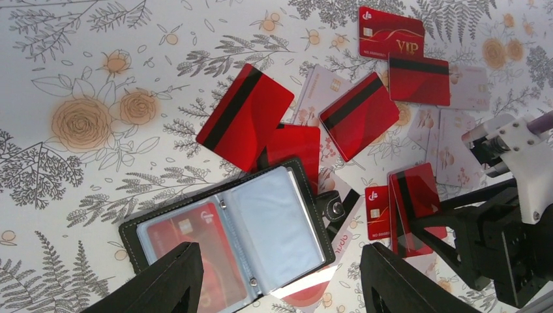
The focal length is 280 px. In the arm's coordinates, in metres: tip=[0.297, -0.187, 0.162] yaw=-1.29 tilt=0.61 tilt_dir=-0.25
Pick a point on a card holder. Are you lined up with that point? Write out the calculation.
Card holder: pixel (263, 240)
Going straight down, the gripper lands at: (224, 211)
Error right in the picture ≈ 0.033 m
Error up in the picture ≈ -0.026 m
Picture right, in the arm's axes = (cos(yaw), sin(yaw)) = (cos(-1.29), sin(-1.29)) = (0.277, -0.961)
Picture up, in the arm's axes = (-sin(yaw), cos(yaw)) = (0.961, 0.277)
Move = error right × picture right + error up × picture up = 0.033 × (0.277, -0.961) + (-0.026) × (0.961, 0.277) = (-0.016, -0.039) m
Target = tip + move = (0.297, -0.187) + (-0.016, -0.039) = (0.281, -0.226) m
Distance to move = √((-0.016)² + (-0.039)²) = 0.042 m
Lined up (within 0.02 m)? 0.042 ≥ 0.02, so no
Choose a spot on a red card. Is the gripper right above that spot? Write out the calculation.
Red card: pixel (237, 130)
Going straight down, the gripper lands at: (224, 211)
Error right in the picture ≈ 0.011 m
Error up in the picture ≈ 0.069 m
Picture right, in the arm's axes = (cos(yaw), sin(yaw)) = (cos(-1.29), sin(-1.29)) = (0.277, -0.961)
Picture up, in the arm's axes = (-sin(yaw), cos(yaw)) = (0.961, 0.277)
Move = error right × picture right + error up × picture up = 0.011 × (0.277, -0.961) + 0.069 × (0.961, 0.277) = (0.069, 0.009) m
Target = tip + move = (0.297, -0.187) + (0.069, 0.009) = (0.366, -0.178) m
Distance to move = √(0.069² + 0.009²) = 0.070 m
Lined up (within 0.02 m)? 0.070 ≥ 0.02, so no
